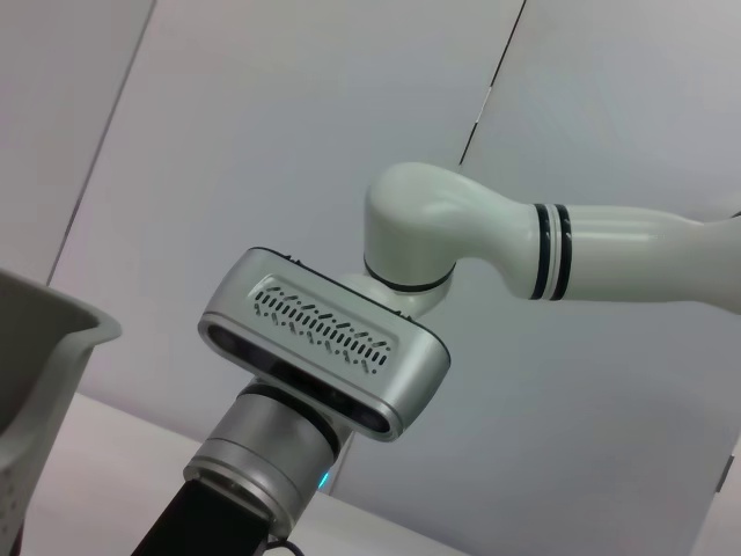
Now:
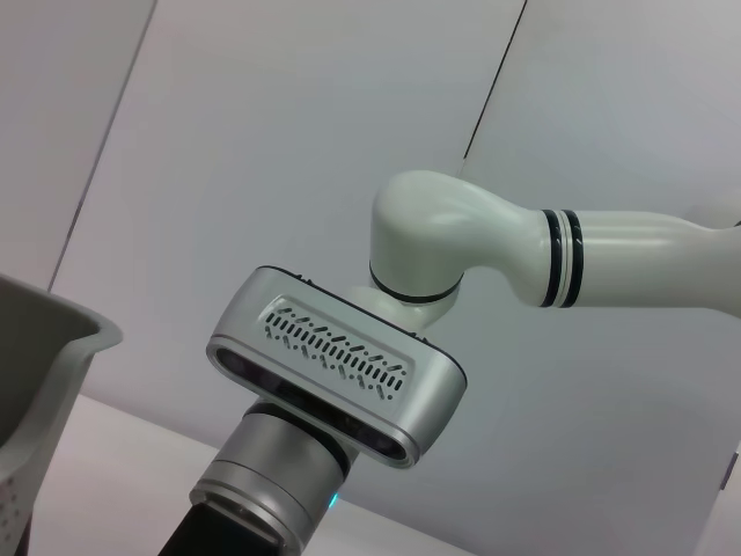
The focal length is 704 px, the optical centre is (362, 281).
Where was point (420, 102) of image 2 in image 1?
[419, 101]
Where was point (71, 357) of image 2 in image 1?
[69, 349]
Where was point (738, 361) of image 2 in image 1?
[733, 361]
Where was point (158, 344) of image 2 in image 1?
[155, 341]
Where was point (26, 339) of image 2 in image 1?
[23, 333]
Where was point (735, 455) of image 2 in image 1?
[731, 458]
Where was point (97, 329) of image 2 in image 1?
[96, 323]
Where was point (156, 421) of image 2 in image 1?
[154, 418]
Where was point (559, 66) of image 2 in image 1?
[557, 66]
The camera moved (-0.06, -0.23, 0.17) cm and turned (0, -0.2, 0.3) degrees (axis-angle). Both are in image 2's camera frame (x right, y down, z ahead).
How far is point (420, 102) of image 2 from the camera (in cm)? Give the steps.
Same point in image 1: (419, 101)
Lens distortion: small
Corrected for the turn = (419, 101) rotated by (0, 0.2, -0.3) degrees = (421, 101)
Parallax in x = 421 − 420 = 1 px, too small to triangulate
Depth ≈ 77.8 cm
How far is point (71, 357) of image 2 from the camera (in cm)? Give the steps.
Same point in image 1: (69, 349)
Lens distortion: small
Corrected for the turn = (69, 349) rotated by (0, 0.2, -0.3) degrees = (72, 350)
Parallax in y = 350 − 357 = -7 px, too small to triangulate
Depth ≈ 24.9 cm
